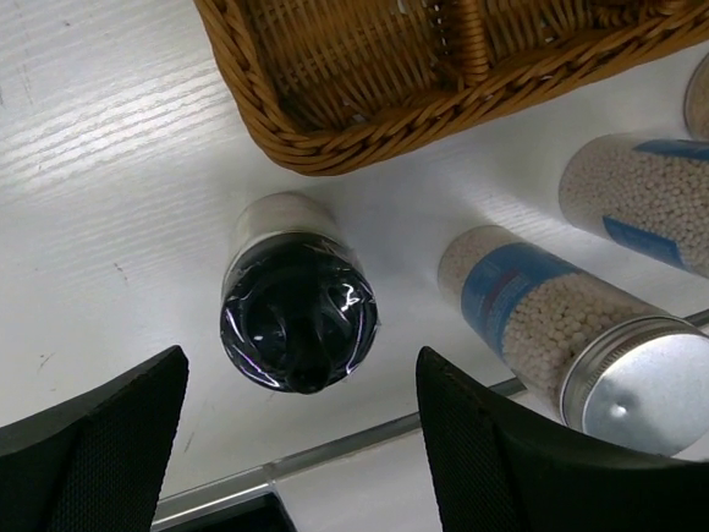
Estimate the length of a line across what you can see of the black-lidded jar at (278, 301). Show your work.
Physical size ≈ 5.8 cm
Opposite edges: (220, 333), (354, 260)
Size in the image = √((354 − 220)² + (333 − 260)²) = 153 px
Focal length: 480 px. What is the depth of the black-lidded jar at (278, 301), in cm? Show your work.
Depth = focal length × physical size ÷ size in the image = 480 × 5.8 ÷ 153 = 18.2 cm
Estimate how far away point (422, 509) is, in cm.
37.2
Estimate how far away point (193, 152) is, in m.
0.258
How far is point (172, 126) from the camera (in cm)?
25.2
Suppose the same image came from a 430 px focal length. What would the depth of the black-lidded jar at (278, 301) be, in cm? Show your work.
Depth = focal length × physical size ÷ size in the image = 430 × 5.8 ÷ 153 = 16.3 cm
